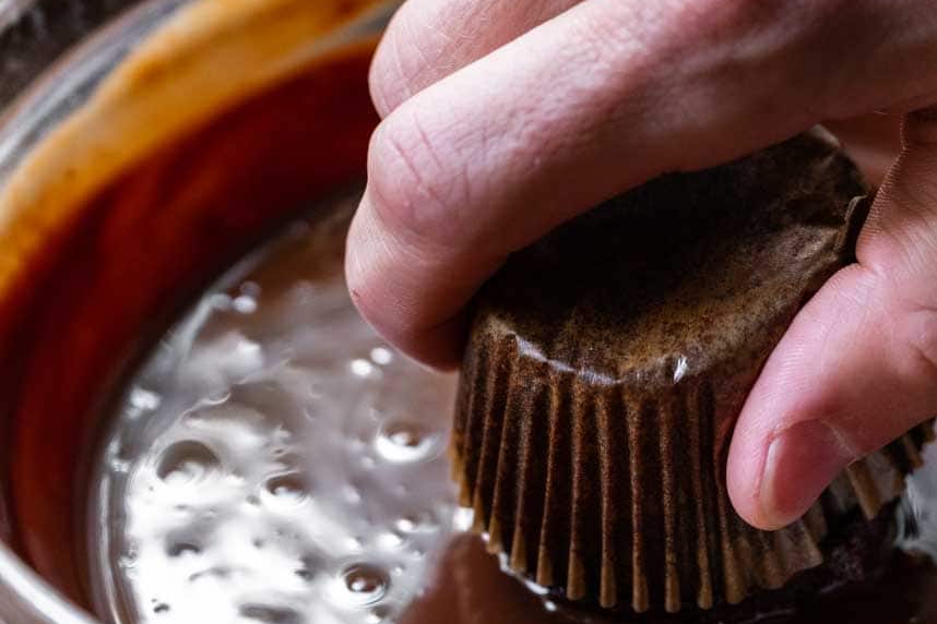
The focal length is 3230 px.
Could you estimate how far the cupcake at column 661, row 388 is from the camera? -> 0.42 meters
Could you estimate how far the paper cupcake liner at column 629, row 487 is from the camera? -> 0.43 meters
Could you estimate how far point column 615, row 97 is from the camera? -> 0.39 meters
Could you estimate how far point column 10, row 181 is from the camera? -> 0.48 meters
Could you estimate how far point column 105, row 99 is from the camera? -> 0.50 meters
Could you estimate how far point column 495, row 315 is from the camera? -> 0.43 meters
